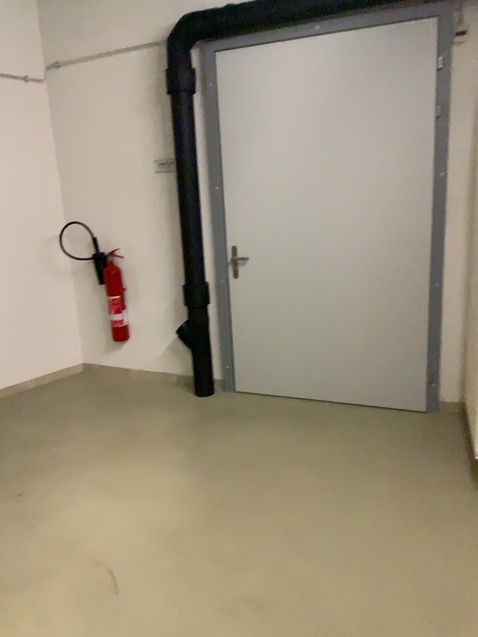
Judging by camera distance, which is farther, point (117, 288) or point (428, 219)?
point (117, 288)

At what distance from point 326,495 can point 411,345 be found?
123cm

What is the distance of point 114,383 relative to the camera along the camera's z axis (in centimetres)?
424

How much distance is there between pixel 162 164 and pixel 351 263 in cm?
157

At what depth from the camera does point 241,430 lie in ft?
10.9

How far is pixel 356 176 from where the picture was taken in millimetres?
3230

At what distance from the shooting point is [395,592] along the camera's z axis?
1932 mm

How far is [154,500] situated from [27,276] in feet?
7.50

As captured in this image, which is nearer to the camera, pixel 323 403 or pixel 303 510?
pixel 303 510

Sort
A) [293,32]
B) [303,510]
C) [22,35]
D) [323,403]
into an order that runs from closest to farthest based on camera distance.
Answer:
[303,510] < [293,32] < [323,403] < [22,35]

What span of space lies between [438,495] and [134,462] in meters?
1.60

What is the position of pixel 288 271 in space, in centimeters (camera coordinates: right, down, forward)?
(34, -27, 356)

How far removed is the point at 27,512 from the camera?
2.58 m

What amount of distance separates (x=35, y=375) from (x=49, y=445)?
3.83 ft

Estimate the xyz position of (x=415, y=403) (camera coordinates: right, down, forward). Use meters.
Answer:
(1.15, 0.59, 3.41)

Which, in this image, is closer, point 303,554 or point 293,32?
point 303,554

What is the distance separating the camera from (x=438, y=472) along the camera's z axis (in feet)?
8.84

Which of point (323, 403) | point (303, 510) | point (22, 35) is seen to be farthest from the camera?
point (22, 35)

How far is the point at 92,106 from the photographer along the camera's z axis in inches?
157

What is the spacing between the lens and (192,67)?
132 inches

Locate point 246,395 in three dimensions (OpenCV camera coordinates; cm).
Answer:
(6, 61, 386)

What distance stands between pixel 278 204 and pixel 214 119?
0.72 meters

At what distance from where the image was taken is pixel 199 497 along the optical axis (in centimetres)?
261
